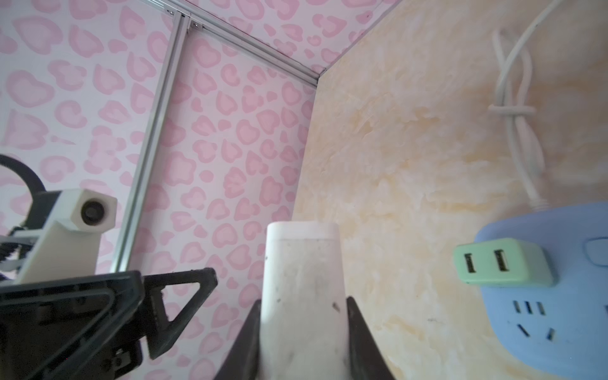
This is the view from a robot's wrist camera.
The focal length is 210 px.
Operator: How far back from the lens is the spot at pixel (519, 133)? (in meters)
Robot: 0.188
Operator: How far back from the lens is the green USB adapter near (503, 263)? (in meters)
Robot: 0.136
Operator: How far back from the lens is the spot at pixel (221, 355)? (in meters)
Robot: 0.633
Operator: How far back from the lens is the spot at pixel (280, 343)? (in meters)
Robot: 0.068
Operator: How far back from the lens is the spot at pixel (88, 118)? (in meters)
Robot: 0.496
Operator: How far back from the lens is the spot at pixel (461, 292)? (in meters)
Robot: 0.215
